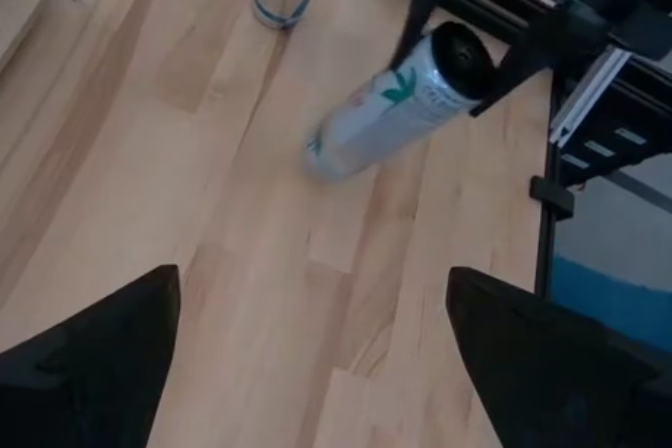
- Check whether the white-and-blue canned beverage seen at [426, 92] lies right of the TCP.
- yes
- Question for the scene: gripper goes 360 millimetres ahead in its facing direction — is the white-and-blue canned beverage seen at [426, 92] still beyond it?
- no
- Please report the up or down distance, in the wrist camera image, between the gripper's pointing line and the white-and-blue canned beverage seen at [426, 92]. A rough figure will do. Don't use digits.
- twenty-three millimetres up
